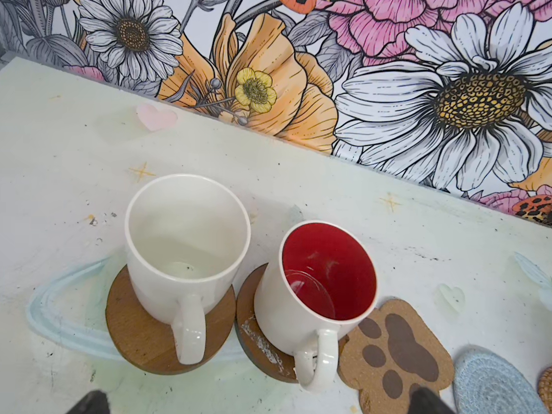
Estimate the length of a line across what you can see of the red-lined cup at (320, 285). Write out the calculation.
Physical span ≈ 10.7 cm
Endpoints: (284, 351), (350, 234)
Span in the image = √((350 − 284)² + (351 − 234)²) = 134 px
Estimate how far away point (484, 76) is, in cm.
41.5
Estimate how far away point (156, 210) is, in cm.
24.9
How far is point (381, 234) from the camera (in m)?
0.432
